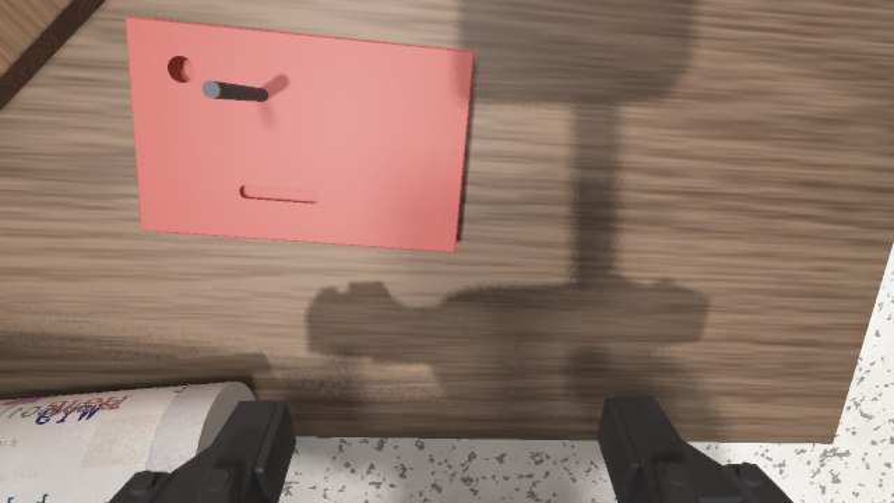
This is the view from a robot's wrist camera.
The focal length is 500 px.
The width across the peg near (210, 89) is 0.4 centimetres.
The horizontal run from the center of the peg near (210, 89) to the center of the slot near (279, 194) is 3.3 centimetres.
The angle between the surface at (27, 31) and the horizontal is 1°.
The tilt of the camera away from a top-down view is 16°.
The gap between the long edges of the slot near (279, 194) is 0.5 centimetres.
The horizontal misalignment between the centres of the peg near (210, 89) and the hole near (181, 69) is 2.6 centimetres.
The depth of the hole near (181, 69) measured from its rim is 0.9 centimetres.
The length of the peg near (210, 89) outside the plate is 4.2 centimetres.
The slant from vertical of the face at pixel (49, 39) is 0°.
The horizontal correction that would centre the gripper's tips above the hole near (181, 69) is 12.1 centimetres.
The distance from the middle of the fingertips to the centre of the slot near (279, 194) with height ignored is 7.2 centimetres.
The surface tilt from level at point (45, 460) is 52°.
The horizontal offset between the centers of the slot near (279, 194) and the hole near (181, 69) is 5.0 centimetres.
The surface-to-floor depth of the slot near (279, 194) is 0.4 centimetres.
